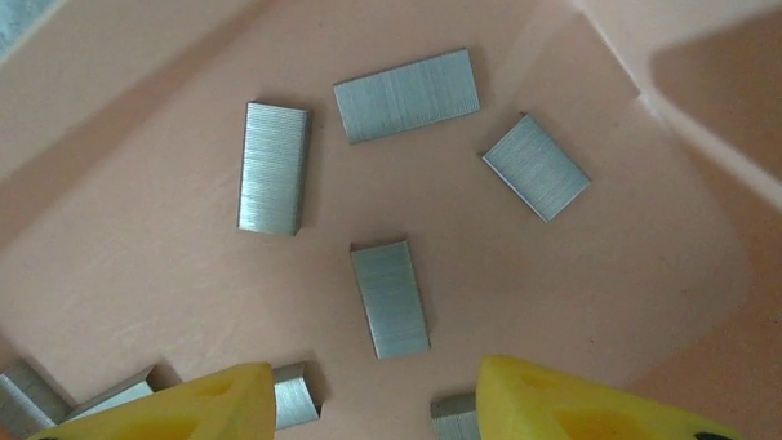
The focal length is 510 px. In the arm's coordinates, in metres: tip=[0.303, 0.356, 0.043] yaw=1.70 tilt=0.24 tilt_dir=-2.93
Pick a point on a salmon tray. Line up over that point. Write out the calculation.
Salmon tray: at (111, 191)
Spot straight below the gripper: (377, 334)
Error right in the picture ≈ -0.057 m
Error up in the picture ≈ 0.033 m
Picture right, in the arm's axes = (cos(yaw), sin(yaw)) = (cos(1.70), sin(1.70)) = (-0.129, 0.992)
Picture up, in the arm's axes = (-sin(yaw), cos(yaw)) = (-0.992, -0.129)
Move = error right × picture right + error up × picture up = -0.057 × (-0.129, 0.992) + 0.033 × (-0.992, -0.129) = (-0.025, -0.061) m
Goal = tip + move = (0.303, 0.356) + (-0.025, -0.061) = (0.278, 0.295) m
Distance to move = √((-0.025)² + (-0.061)²) = 0.066 m
Lined up before the move (within 0.02 m)? 0.066 ≥ 0.02, so no
